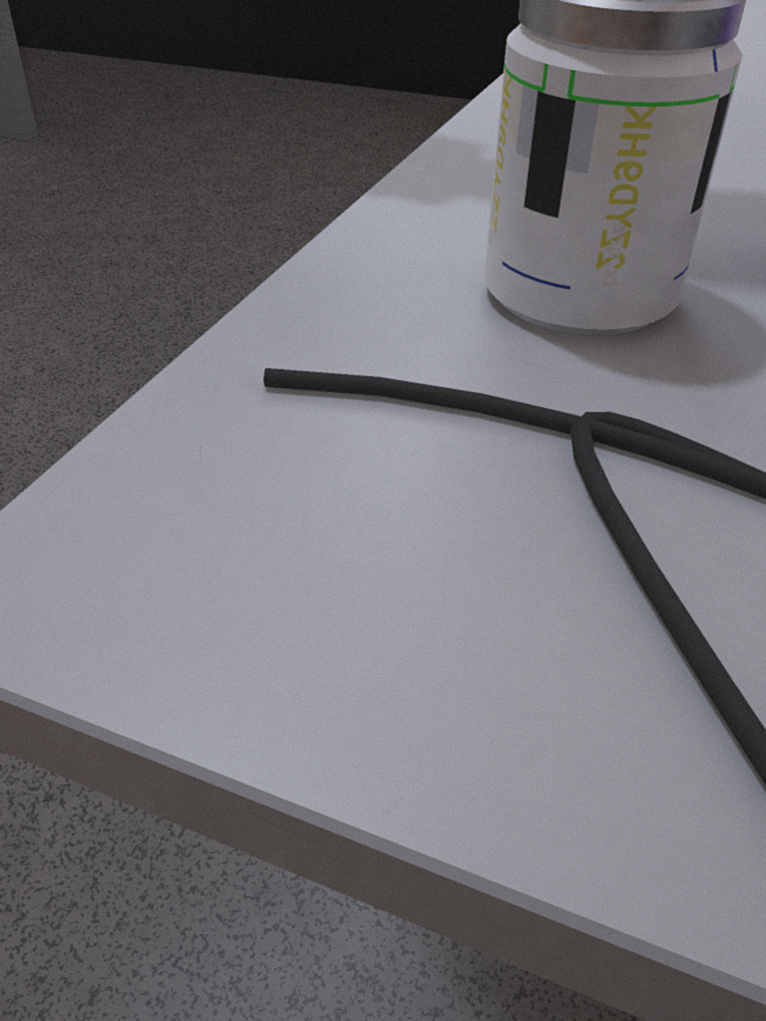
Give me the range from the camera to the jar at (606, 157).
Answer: 11.8 in
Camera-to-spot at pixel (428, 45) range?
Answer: 118.8 in
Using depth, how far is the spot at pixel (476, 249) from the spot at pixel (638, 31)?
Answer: 5.5 in
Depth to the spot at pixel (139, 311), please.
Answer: 74.6 in
